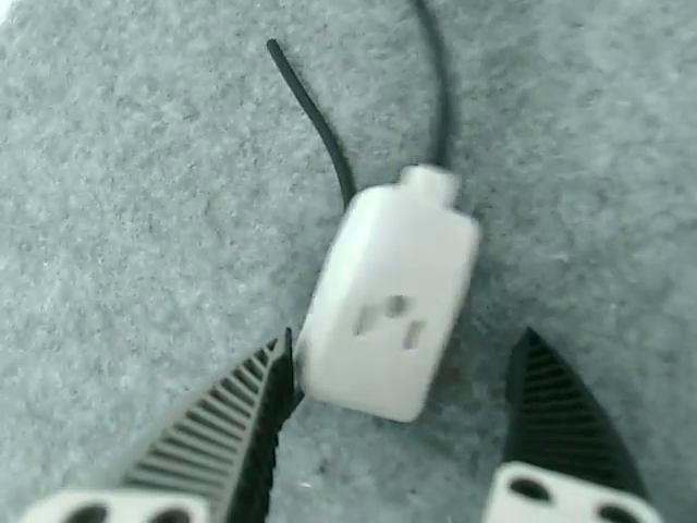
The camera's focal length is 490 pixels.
Prompt: Between pixel (234, 442) and pixel (153, 328), which is further from where the shot was taken?
Response: pixel (153, 328)

Prompt: what is distance between pixel (32, 451) and the grey carpet at (130, 218)
Use inches.
Response: around 3.3 inches

Prompt: In this picture, how far from the camera is the grey carpet at (130, 218) in inches?
Response: around 6.4 inches

Prompt: distance from camera to pixel (418, 479) in inches?
Response: around 4.9 inches

Prompt: delta depth pixel (148, 163) vs pixel (546, 421) in inches?
Response: around 2.9 inches

Prompt: Say the depth of pixel (156, 290). Use inches.
Response: around 6.1 inches

Prompt: camera to pixel (32, 451) distance pls
Use inches.
Response: around 6.4 inches

